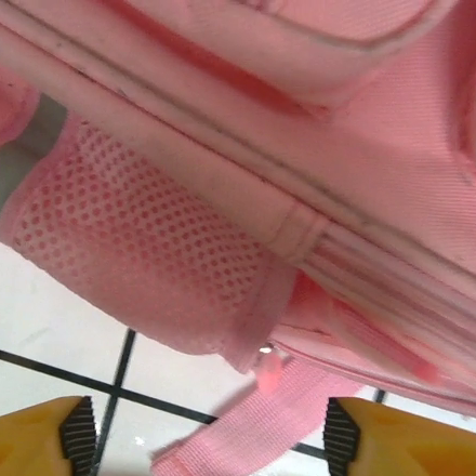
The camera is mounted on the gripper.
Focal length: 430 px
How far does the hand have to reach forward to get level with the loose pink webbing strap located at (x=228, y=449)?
Roughly 5.0 centimeters.
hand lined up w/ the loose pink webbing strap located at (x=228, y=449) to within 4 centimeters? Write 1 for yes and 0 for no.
0
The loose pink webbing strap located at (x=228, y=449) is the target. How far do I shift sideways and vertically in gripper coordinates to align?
0.9 centimeters right, 7.0 centimeters down.
